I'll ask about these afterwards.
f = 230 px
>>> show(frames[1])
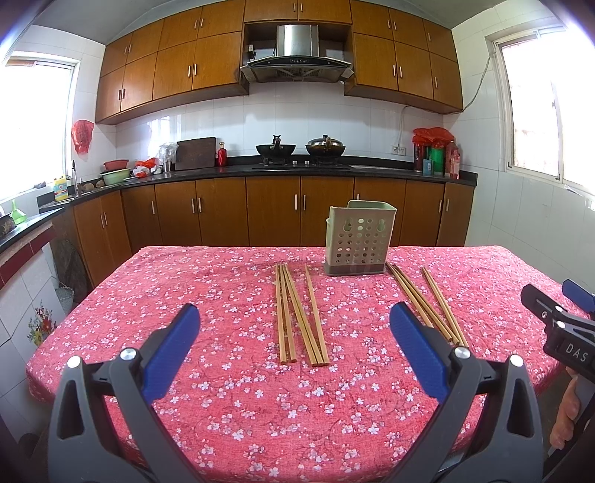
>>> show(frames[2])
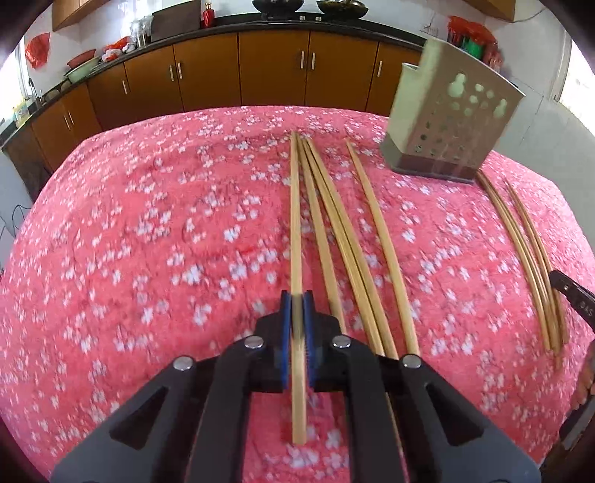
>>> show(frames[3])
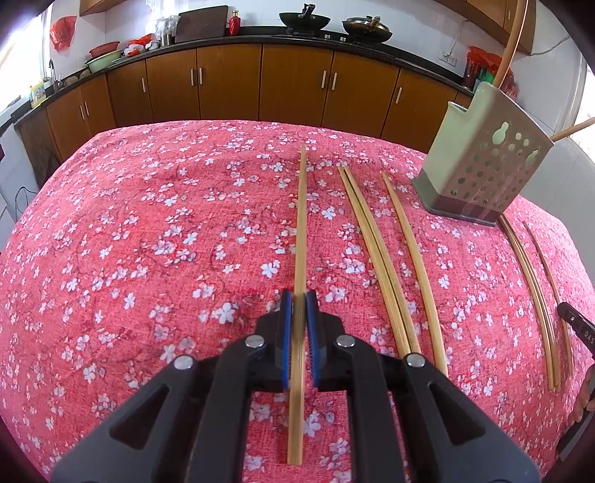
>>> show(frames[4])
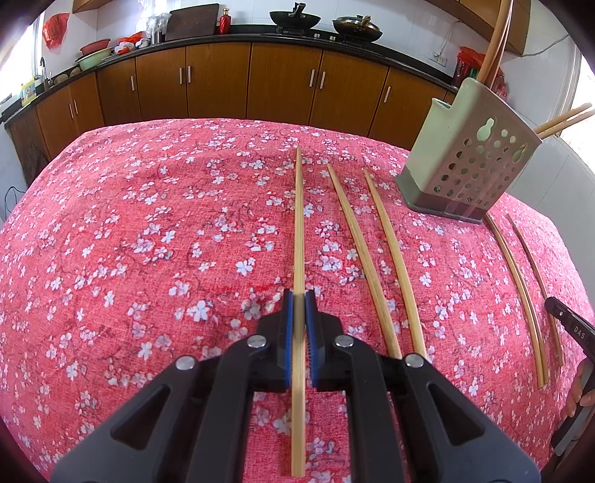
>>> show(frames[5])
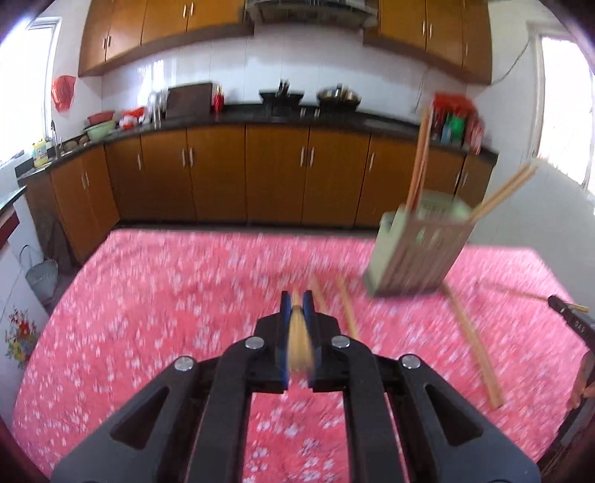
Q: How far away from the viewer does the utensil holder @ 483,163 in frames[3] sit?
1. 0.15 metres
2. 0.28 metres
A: 1.
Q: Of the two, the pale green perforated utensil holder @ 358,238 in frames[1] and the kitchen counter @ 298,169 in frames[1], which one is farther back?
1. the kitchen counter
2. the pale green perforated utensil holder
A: 1.
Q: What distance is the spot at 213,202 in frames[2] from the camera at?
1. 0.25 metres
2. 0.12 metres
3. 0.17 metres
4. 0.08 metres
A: 3.
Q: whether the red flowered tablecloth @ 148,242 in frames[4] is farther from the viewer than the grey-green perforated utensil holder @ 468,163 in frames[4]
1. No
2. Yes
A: 1.
